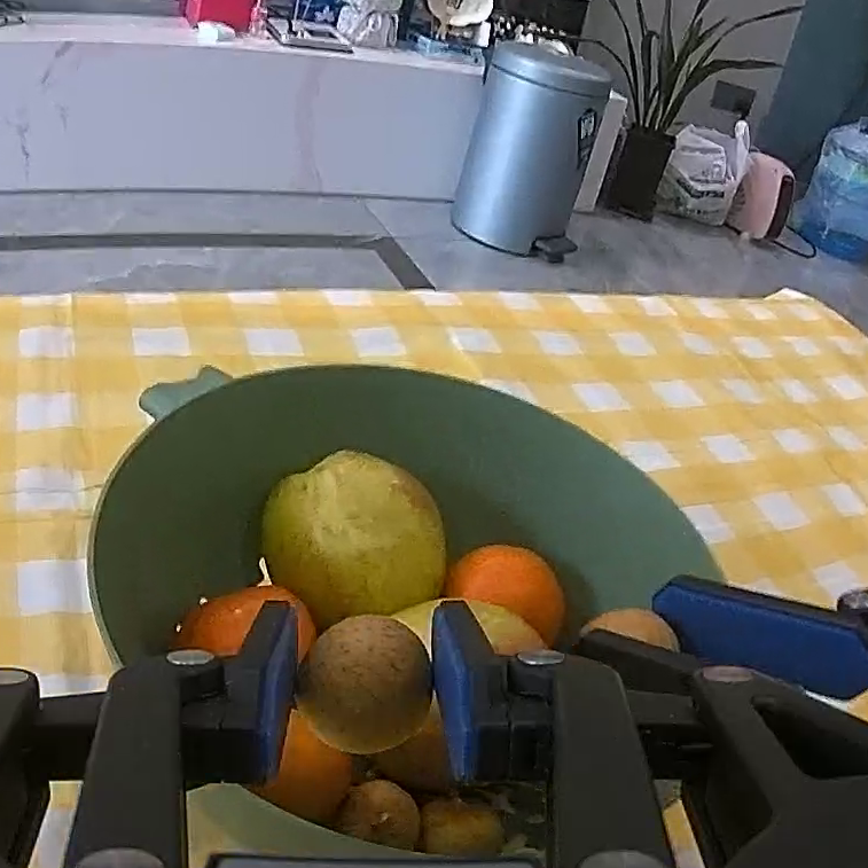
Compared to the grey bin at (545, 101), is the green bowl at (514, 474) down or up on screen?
down

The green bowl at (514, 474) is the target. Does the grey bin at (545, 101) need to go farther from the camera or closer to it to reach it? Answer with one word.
closer

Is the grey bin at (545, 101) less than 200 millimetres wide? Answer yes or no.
no

